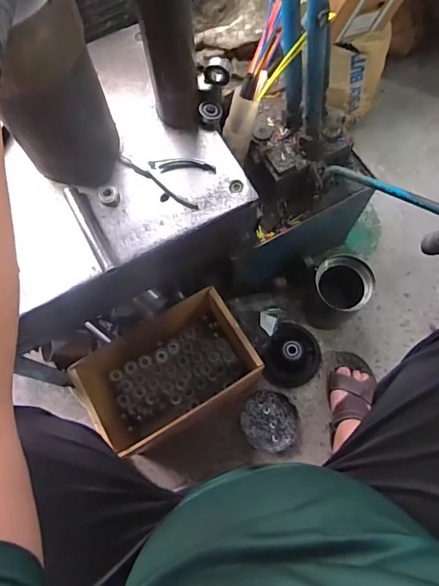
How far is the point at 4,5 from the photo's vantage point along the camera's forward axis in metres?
0.321

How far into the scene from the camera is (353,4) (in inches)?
34.20

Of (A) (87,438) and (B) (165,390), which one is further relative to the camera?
(B) (165,390)

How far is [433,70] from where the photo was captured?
1219mm

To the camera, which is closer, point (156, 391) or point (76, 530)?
point (76, 530)

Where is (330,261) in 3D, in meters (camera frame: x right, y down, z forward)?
(0.223, -0.064, 0.849)

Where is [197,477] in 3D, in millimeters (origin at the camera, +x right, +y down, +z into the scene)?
(-47, 393, 894)

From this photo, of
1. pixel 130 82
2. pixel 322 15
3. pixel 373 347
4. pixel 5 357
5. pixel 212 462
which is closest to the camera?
pixel 5 357

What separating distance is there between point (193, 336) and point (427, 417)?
547 millimetres

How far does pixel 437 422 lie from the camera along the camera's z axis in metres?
0.494

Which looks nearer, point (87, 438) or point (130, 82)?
point (87, 438)

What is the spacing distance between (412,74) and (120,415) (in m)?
1.248

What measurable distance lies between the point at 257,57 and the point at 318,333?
0.613 m

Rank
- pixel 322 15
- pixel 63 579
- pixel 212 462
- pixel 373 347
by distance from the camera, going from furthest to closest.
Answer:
pixel 373 347, pixel 212 462, pixel 322 15, pixel 63 579

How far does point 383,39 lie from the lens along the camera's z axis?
3.435 feet

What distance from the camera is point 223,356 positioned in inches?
36.87

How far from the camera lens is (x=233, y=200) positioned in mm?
596

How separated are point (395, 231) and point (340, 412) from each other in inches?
18.79

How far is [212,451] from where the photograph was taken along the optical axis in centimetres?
88.8

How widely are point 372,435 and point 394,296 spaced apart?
21.87 inches

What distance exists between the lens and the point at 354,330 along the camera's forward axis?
100.7 centimetres

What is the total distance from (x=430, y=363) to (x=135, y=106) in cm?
55.6

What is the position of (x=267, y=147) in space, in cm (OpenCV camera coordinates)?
(8.2, -25.1, 72.5)
